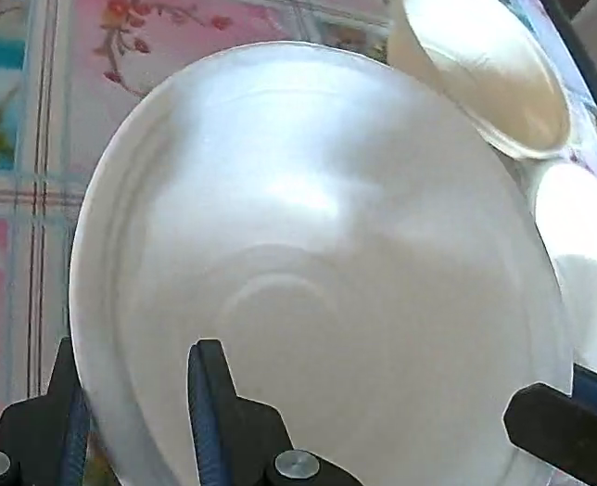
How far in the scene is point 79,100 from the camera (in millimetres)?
229

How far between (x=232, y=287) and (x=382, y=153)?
6.4cm

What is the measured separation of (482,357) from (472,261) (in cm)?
3.1

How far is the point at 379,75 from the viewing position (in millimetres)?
170

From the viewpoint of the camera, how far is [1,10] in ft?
0.756

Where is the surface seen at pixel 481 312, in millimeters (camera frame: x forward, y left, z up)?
(181, -61, -22)

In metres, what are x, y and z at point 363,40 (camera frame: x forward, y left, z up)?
(0.341, -0.045, 0.124)

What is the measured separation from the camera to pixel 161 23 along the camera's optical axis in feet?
0.888

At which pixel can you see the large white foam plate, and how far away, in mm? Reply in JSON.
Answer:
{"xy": [319, 284], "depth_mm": 185}

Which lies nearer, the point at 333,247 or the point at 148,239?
the point at 148,239

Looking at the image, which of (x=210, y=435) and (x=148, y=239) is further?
(x=148, y=239)

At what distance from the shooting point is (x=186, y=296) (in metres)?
0.157

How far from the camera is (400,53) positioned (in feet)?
1.000

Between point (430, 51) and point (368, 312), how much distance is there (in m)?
0.249

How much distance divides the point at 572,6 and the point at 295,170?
1.692 meters

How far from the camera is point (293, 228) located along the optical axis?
0.182m

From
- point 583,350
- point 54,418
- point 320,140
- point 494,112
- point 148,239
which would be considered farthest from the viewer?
point 494,112

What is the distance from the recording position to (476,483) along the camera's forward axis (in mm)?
150
